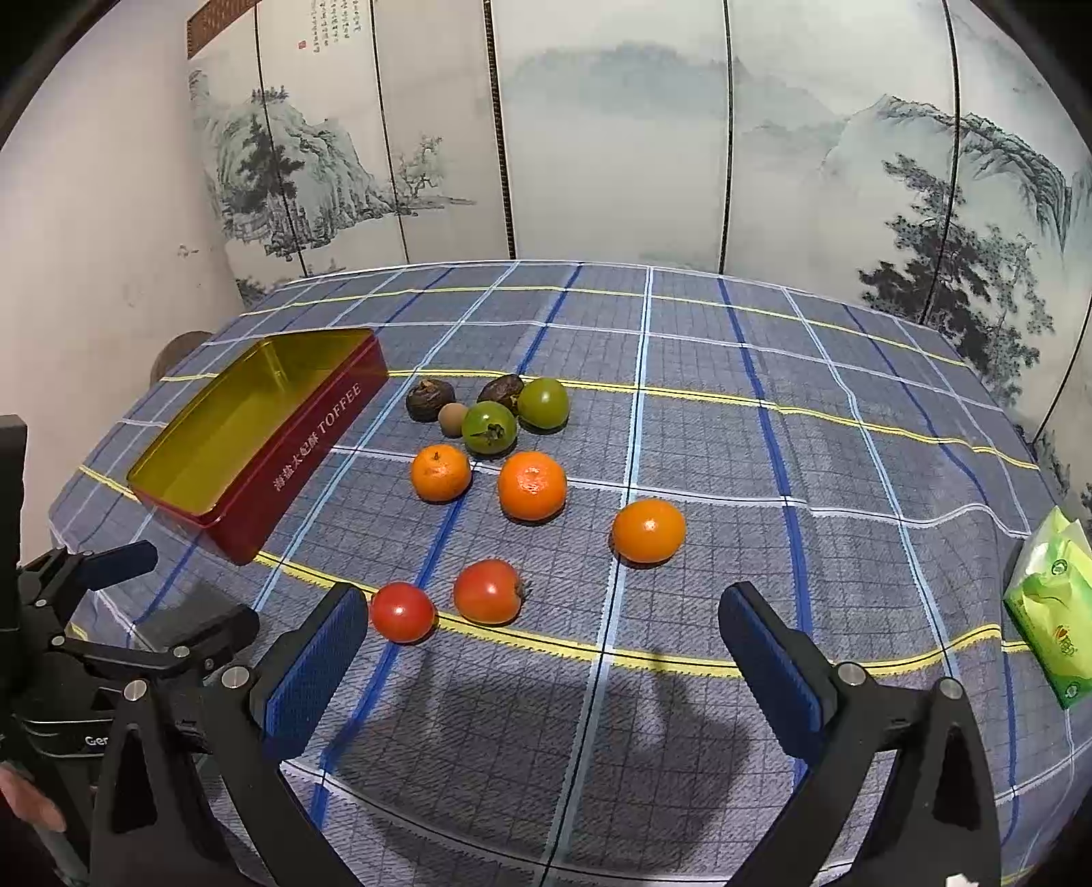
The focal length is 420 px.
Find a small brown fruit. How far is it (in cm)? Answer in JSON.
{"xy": [426, 398], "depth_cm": 31.1}
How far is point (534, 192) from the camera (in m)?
0.806
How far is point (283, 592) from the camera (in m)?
0.215
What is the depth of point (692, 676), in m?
0.171
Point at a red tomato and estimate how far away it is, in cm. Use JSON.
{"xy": [403, 614], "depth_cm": 18.1}
